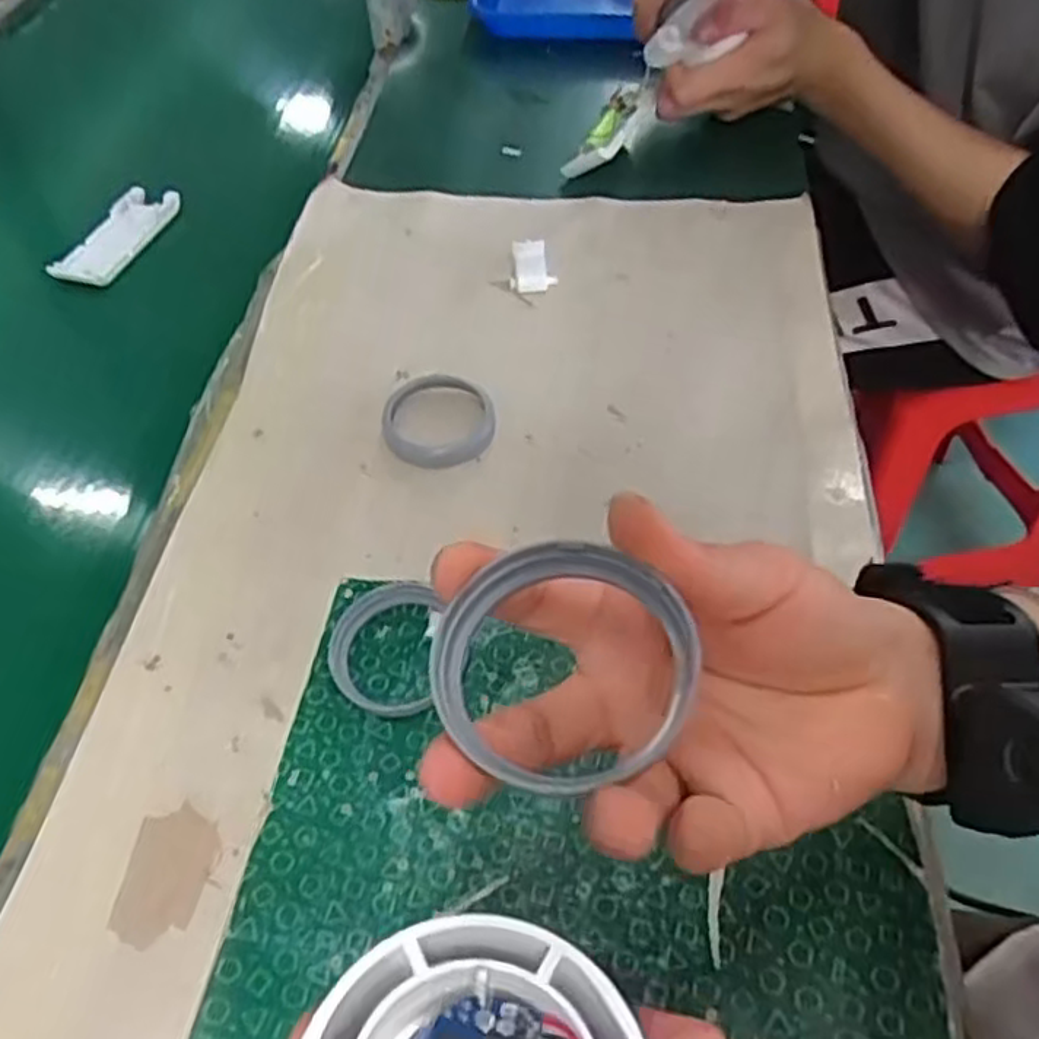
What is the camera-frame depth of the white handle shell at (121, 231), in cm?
60.8
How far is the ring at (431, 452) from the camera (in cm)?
46.0
